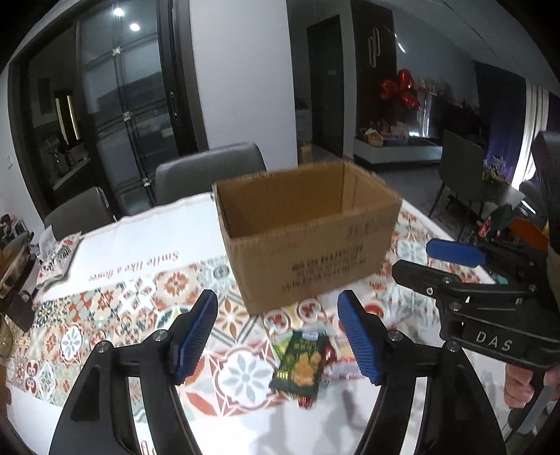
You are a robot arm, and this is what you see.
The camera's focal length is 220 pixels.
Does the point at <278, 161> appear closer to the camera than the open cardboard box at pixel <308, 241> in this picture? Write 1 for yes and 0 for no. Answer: 0
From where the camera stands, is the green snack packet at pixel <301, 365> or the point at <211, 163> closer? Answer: The green snack packet at pixel <301, 365>
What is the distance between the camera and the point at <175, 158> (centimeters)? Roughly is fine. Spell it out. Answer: One hundred twenty-nine centimetres
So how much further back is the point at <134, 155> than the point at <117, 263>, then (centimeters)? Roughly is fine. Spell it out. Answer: Seventy-four centimetres
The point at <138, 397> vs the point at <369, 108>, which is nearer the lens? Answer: The point at <138, 397>
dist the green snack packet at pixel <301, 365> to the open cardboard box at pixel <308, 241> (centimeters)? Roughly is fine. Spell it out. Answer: Fifteen centimetres
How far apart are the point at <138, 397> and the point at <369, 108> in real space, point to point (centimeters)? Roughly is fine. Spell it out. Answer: Two hundred ninety-one centimetres
